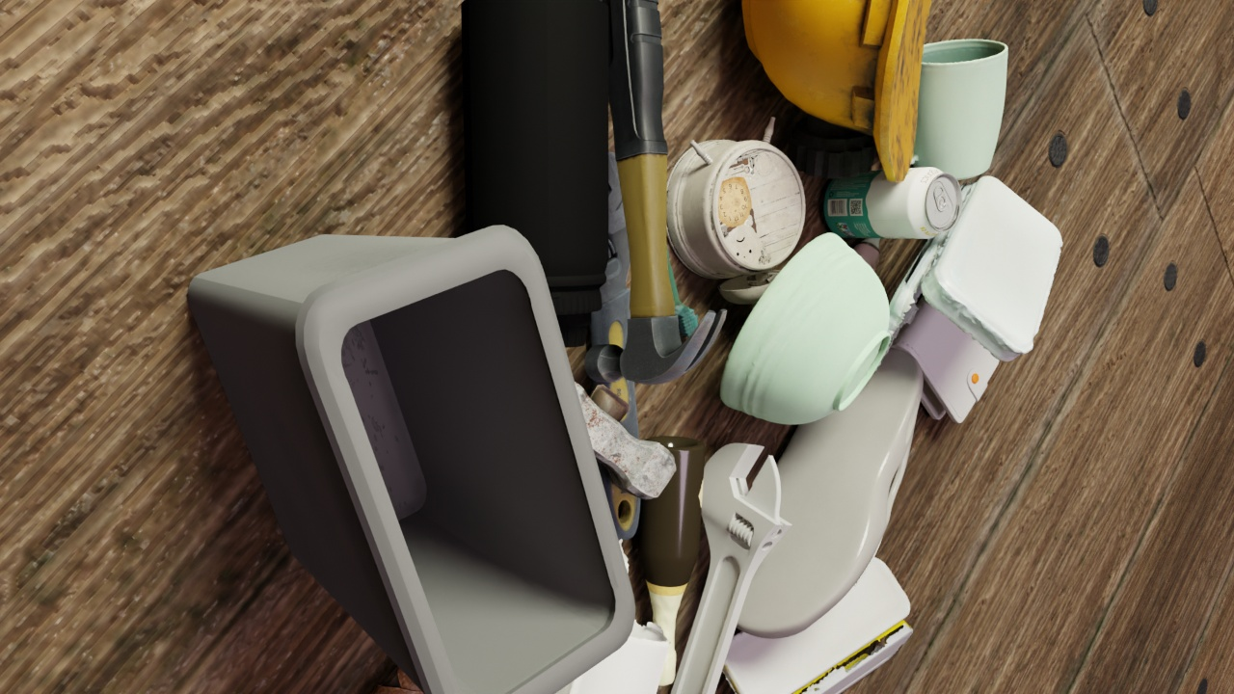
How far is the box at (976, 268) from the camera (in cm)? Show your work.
Opposite edges: (893, 334), (1058, 229)
Physical span: about 16.4 cm
Apparent span = sqrt((1058 - 893)^2 + (334 - 229)^2) = 196 px
Focal length: about 880 px
Depth = focal length * physical span / apparent span = 880 * 16.4 / 196 = 73.6 cm
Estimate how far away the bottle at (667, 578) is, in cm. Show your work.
Opposite edges: (695, 440), (661, 686)
Physical span: about 18.4 cm
Apparent span = sqrt((695 - 661)^2 + (686 - 440)^2) = 248 px
Depth = focal length * physical span / apparent span = 880 * 18.4 / 248 = 65.3 cm
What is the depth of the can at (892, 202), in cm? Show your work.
Opposite edges: (823, 203), (961, 203)
Physical span: about 11.1 cm
Apparent span = 961 - 823 = 138 px
Depth = focal length * physical span / apparent span = 880 * 11.1 / 138 = 70.8 cm
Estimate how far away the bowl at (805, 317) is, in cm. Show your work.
Opposite edges: (847, 242), (732, 409)
Physical span: about 14.9 cm
Apparent span = sqrt((847 - 732)^2 + (409 - 242)^2) = 203 px
Depth = focal length * physical span / apparent span = 880 * 14.9 / 203 = 64.6 cm
